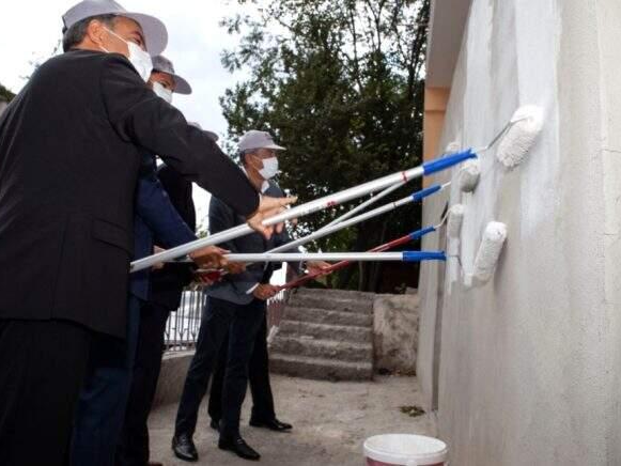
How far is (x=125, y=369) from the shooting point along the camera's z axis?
224 cm

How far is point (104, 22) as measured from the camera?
1961mm

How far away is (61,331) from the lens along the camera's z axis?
157 cm

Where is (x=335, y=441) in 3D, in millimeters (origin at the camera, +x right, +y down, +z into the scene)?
(174, 1476, 4050)

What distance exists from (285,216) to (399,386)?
4843 millimetres

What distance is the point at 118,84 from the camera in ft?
5.61

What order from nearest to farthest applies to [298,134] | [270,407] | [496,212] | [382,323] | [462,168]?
[496,212], [462,168], [270,407], [382,323], [298,134]

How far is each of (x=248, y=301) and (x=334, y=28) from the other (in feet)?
31.0

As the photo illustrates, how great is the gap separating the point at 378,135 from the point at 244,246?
7589mm

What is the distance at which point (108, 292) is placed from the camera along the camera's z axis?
5.43ft

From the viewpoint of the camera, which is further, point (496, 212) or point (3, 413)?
point (496, 212)

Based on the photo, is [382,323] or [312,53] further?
[312,53]

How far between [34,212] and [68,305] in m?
0.28

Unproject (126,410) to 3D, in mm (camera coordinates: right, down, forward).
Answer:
(-923, 894, 2887)

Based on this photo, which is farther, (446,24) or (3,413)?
(446,24)

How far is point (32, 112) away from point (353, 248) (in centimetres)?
1039

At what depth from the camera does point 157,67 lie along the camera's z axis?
2986 millimetres

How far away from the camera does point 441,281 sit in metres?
4.74

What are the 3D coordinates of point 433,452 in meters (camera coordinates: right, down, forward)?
(0.42, 0.75, 1.94)

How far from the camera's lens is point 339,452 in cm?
380

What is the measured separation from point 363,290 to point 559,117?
1011 cm

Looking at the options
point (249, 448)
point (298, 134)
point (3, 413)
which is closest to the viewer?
point (3, 413)

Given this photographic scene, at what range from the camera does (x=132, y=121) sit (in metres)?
1.70
